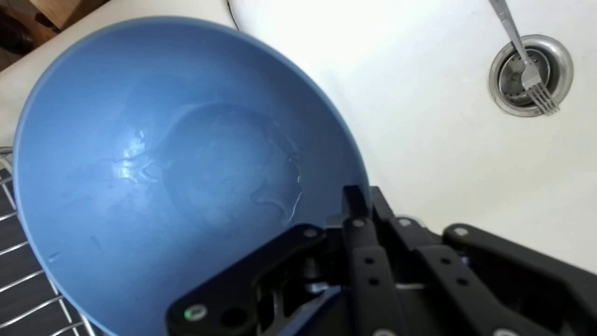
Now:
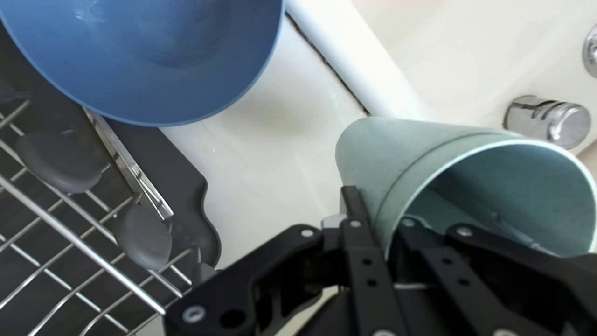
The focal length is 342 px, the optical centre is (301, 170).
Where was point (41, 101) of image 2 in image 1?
hidden
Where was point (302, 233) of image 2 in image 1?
on the gripper
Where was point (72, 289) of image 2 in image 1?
out of view
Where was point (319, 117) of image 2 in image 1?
hidden
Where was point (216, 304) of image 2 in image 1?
on the gripper
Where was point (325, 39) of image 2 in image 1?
hidden
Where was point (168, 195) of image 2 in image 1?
hidden
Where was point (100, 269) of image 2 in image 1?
out of view
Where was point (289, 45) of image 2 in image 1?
hidden
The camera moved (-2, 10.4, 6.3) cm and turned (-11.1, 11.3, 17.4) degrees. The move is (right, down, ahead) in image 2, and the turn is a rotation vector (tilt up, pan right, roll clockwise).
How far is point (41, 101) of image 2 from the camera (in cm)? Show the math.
Match in image 1: hidden, so can't triangulate
Depth ≈ 24.5 cm
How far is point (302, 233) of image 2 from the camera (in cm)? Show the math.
Match in image 1: it moves with the camera, so can't triangulate
Depth ≈ 11.9 cm
